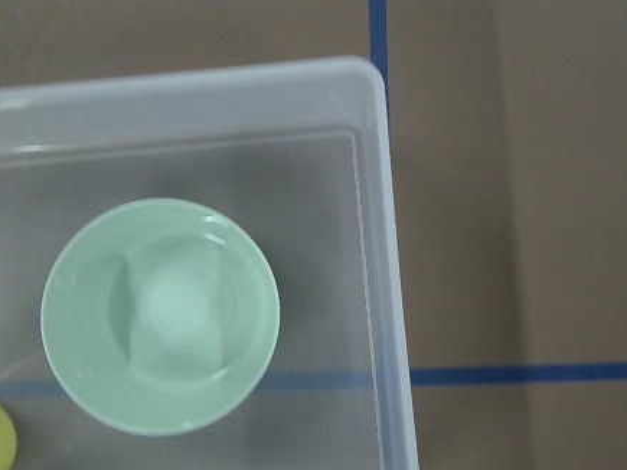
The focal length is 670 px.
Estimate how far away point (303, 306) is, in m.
0.38
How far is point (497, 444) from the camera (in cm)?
37.9
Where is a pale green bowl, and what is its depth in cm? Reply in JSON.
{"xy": [162, 300], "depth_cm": 38.3}
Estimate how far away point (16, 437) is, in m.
0.38
